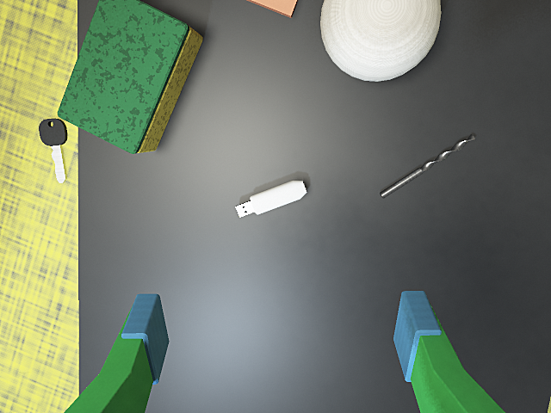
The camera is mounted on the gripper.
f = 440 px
Of the ball at pixel [379, 35] and point [45, 111], the shallower in depth is the ball at pixel [379, 35].
Point [15, 90] sits 31.6 centimetres from the camera.
As the crow flies, the key at pixel [55, 142] to the sponge at pixel [129, 74] is 9.1 centimetres.
